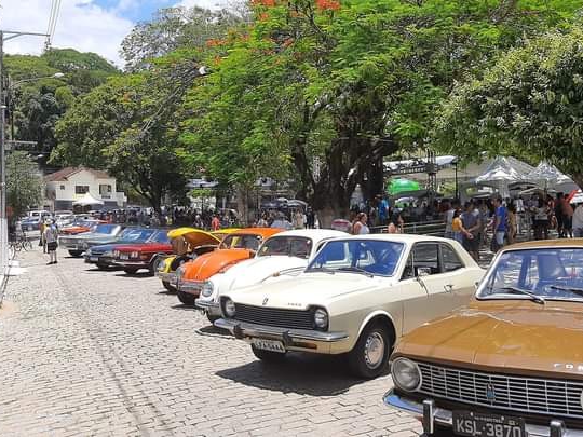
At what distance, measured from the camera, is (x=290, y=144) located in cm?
1955

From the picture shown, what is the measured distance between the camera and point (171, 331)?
1008 cm

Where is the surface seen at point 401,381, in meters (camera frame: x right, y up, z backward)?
(0.74, -1.10, -4.39)

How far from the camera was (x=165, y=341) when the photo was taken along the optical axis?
9.36 metres

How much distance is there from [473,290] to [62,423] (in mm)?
4927

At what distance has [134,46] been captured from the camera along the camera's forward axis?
3816cm

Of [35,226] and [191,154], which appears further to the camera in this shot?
[35,226]

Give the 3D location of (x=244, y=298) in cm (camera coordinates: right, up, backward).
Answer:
(-51, -87, -716)

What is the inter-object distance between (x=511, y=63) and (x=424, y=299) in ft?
16.8

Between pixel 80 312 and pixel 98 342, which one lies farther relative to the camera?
pixel 80 312

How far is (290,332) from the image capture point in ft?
21.7

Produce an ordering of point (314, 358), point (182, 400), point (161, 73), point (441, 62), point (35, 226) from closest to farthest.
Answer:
point (182, 400) < point (314, 358) < point (441, 62) < point (161, 73) < point (35, 226)

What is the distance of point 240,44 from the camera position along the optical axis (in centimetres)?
1832

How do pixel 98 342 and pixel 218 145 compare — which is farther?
pixel 218 145

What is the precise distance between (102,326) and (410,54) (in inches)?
379

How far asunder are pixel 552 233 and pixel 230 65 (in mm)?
12503

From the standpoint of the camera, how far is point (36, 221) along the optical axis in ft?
184

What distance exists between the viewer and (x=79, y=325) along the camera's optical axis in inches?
435

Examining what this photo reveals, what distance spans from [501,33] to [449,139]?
171 inches

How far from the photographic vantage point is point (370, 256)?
25.2ft

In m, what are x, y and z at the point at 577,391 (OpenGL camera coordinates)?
(1.63, -0.99, -3.67)

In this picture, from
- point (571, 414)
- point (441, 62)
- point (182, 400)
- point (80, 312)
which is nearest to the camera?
point (571, 414)

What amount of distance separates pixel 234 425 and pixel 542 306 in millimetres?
2750
